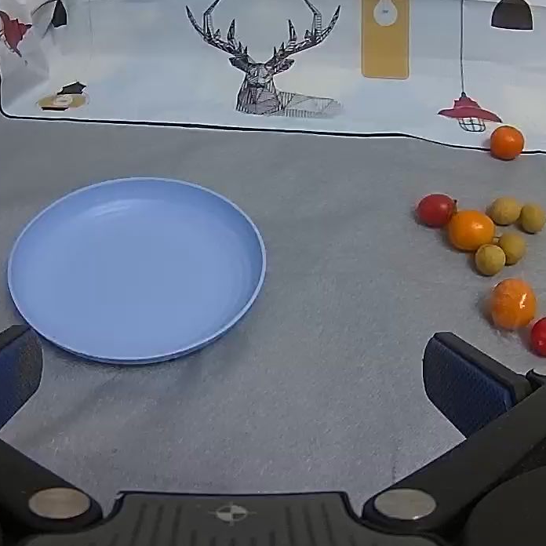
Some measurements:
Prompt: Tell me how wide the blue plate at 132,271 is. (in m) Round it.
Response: 0.20 m.

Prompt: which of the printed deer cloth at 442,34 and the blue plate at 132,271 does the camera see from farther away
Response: The printed deer cloth.

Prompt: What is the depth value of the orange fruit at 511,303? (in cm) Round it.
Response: 40 cm.

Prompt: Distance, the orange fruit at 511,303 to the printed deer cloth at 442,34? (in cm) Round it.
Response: 40 cm.

